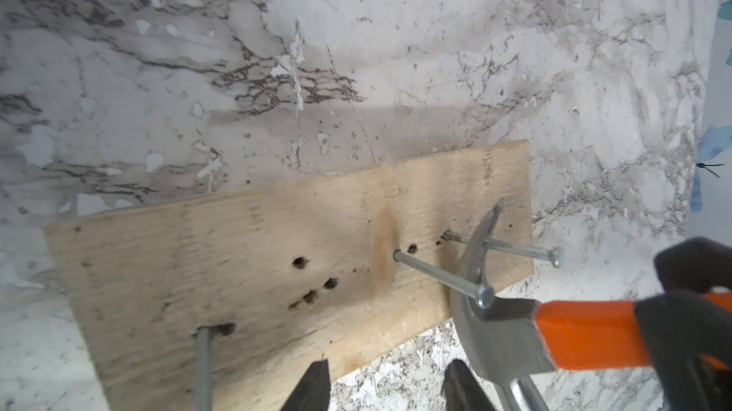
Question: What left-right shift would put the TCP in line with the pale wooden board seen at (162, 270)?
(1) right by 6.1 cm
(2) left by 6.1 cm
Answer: 2

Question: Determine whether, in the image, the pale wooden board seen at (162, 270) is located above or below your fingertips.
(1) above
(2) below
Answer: 1

